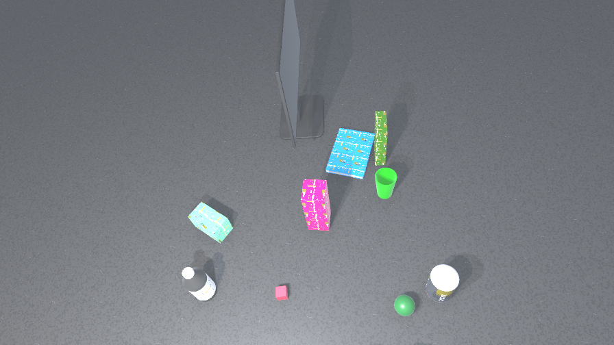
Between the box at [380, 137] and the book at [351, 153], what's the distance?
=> about 0.18 m
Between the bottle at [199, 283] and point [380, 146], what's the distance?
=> about 0.71 m
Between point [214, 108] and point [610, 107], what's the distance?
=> about 1.50 m
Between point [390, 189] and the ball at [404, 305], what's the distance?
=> about 0.37 m
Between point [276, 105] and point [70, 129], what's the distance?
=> about 0.88 m
